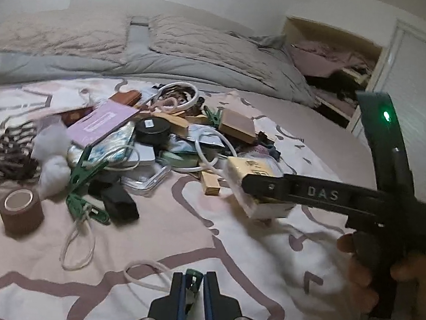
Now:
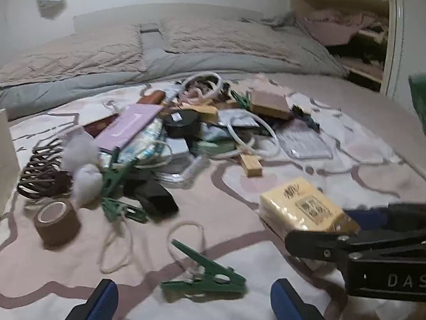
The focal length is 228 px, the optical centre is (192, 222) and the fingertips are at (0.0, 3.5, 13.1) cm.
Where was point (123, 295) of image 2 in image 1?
[83, 294]
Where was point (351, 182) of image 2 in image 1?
[300, 213]
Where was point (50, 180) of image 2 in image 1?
[19, 165]
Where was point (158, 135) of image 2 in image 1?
[129, 139]
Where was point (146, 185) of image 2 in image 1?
[112, 188]
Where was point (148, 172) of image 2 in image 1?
[115, 176]
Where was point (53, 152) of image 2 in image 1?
[24, 136]
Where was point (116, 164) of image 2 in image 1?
[85, 161]
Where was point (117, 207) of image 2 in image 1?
[82, 206]
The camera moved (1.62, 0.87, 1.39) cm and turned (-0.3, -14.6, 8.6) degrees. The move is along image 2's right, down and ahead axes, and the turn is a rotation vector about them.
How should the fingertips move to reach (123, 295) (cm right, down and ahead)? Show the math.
Same point in image 1: (83, 294)
Lens distortion: too large to triangulate
Depth by eye ≈ 14.1 cm
Right of the camera ≈ -4.6 cm
Down from the camera ≈ 4.9 cm
Offset = (right, down, depth) - fingertips = (-4.6, 4.9, 14.1) - (0.0, 3.5, 13.1) = (-4.6, 1.4, 1.0) cm
If I closed now, would that point be between the fingertips? maybe
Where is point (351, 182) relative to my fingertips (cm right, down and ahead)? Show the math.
Same point in image 1: (300, 213)
Lens distortion: too large to triangulate
Depth by eye ≈ 22.4 cm
Right of the camera ≈ 19.3 cm
Down from the camera ≈ -4.8 cm
Offset = (right, down, depth) - fingertips = (19.3, -4.8, 22.4) - (0.0, 3.5, 13.1) = (19.3, -8.3, 9.3) cm
If I closed now, would that point be between the fingertips? no
